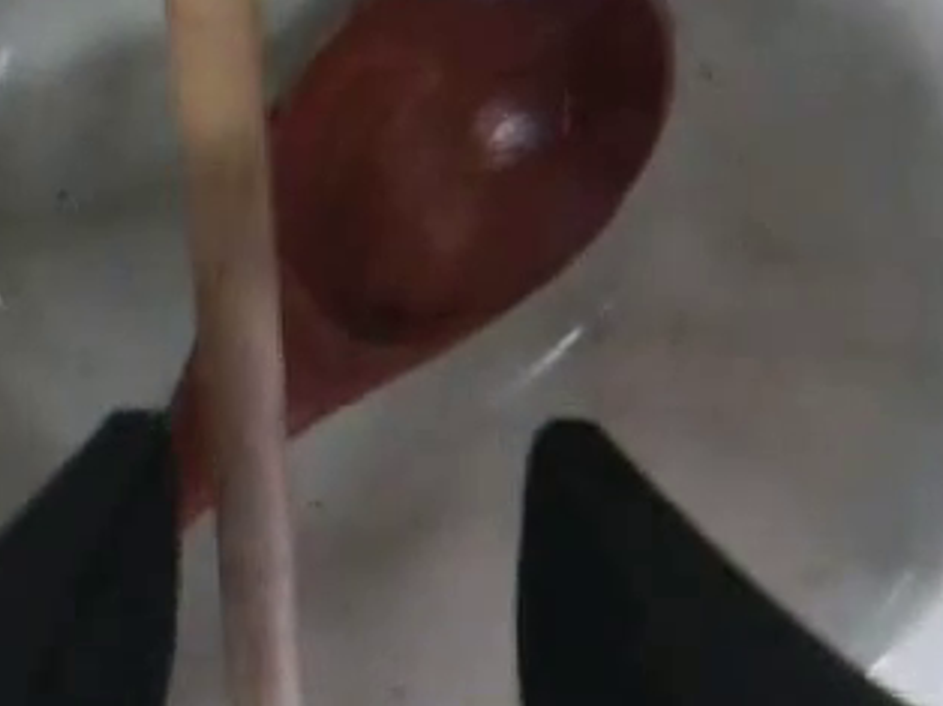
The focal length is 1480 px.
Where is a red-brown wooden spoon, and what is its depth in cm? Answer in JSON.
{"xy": [473, 124], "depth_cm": 15.3}
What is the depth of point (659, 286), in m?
0.182
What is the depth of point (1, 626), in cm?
8.2
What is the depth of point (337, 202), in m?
0.155
